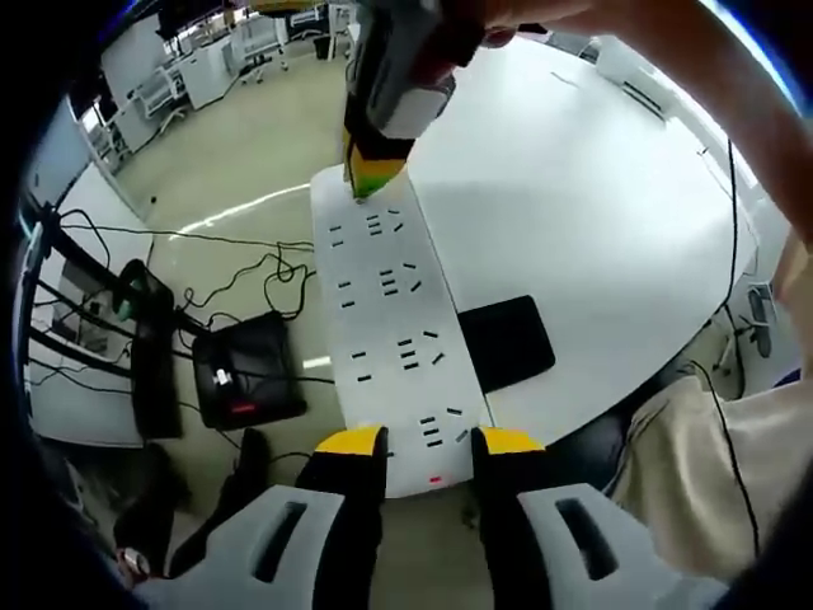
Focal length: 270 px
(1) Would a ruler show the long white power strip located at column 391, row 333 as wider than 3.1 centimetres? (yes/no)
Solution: Yes
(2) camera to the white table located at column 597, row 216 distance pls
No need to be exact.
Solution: 21 centimetres
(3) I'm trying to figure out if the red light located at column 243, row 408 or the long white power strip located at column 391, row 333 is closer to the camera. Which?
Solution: The long white power strip
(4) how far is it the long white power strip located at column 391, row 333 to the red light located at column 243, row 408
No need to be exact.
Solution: 90 centimetres
